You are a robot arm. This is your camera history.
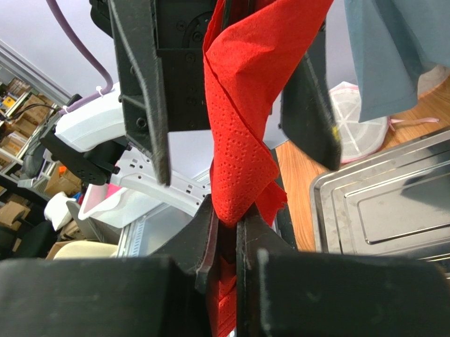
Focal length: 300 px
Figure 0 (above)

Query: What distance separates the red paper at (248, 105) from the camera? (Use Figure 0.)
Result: 10.7 centimetres.
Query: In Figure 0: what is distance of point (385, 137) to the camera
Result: 59.1 centimetres.
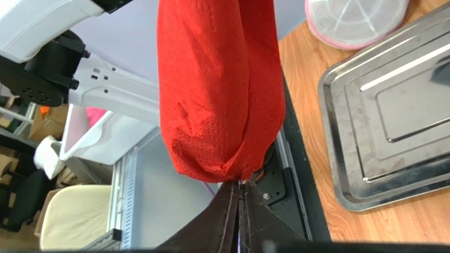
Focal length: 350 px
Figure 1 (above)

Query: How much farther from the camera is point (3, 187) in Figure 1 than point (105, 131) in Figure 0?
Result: 328.5 centimetres.
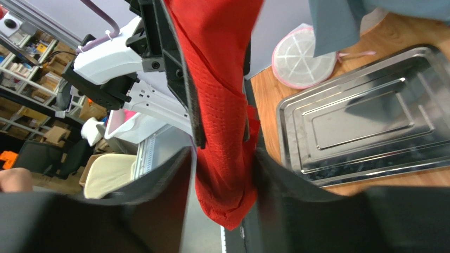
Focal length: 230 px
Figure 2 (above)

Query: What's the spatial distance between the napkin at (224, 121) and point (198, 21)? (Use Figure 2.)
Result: 3.7 centimetres.
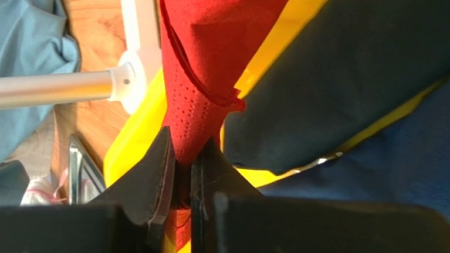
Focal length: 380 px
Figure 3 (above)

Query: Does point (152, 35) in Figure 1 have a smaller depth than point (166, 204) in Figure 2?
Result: No.
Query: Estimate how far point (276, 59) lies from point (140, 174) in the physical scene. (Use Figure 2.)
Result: 71.0 centimetres.
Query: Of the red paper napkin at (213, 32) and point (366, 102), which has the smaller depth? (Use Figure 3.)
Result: The red paper napkin at (213, 32).
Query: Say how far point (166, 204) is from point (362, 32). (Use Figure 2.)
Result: 66.3 centimetres.
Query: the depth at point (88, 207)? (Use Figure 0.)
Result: 101.9 centimetres.
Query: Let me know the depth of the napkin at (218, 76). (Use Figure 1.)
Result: 9.9 centimetres.
